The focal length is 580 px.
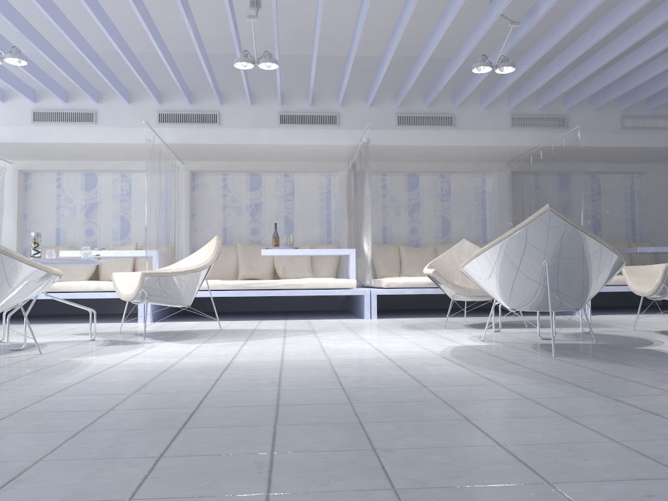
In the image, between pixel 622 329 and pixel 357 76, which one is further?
pixel 357 76

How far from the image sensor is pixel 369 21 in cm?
602

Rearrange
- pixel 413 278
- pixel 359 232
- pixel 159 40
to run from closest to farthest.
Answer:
1. pixel 159 40
2. pixel 413 278
3. pixel 359 232

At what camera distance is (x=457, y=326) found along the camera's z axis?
4.75m

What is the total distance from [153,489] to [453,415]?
869mm

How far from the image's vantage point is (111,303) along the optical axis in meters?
7.53

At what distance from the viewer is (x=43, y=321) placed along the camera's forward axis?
238 inches

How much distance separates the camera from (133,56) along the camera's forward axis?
18.3 ft

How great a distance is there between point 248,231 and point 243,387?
5936 millimetres

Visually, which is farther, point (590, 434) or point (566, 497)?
point (590, 434)

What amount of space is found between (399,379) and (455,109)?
539 cm

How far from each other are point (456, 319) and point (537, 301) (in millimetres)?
2442

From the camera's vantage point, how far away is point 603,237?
27.2 ft

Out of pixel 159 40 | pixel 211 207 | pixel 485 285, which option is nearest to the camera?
pixel 485 285

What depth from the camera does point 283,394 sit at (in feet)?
6.40

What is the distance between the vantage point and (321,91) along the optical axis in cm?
688

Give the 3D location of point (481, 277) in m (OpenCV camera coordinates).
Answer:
(0.82, 0.15, 3.24)

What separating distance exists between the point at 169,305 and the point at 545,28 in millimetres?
4884

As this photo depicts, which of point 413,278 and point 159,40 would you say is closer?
point 159,40

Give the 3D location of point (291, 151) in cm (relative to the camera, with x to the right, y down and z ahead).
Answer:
(-53, -123, 716)

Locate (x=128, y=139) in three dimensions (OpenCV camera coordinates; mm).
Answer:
(-2368, -1284, 6676)

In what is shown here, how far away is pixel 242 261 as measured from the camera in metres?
7.48

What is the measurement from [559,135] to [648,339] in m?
4.08
